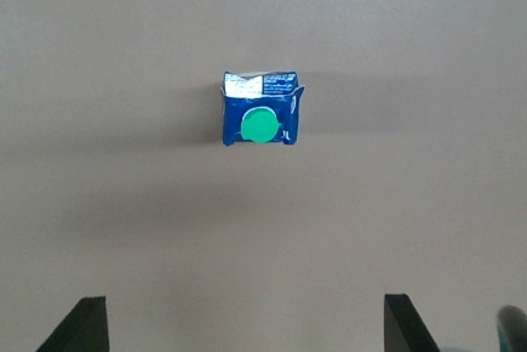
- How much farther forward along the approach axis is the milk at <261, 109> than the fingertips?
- about 26.4 centimetres
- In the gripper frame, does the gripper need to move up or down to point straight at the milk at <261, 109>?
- up
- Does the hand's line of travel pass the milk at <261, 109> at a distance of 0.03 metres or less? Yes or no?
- no
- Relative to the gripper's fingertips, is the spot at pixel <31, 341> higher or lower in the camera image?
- lower
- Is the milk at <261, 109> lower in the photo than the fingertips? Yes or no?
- no
